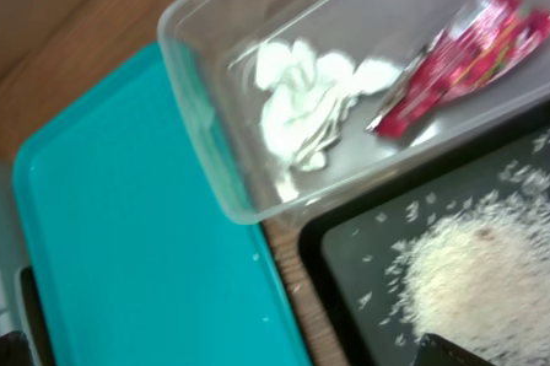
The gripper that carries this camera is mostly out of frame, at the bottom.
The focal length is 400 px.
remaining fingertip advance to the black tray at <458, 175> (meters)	0.21
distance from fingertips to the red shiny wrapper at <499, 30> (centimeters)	31
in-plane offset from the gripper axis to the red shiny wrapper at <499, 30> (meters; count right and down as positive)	0.19, -0.07
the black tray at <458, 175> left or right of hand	right
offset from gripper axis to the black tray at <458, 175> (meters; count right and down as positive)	0.18, 0.03
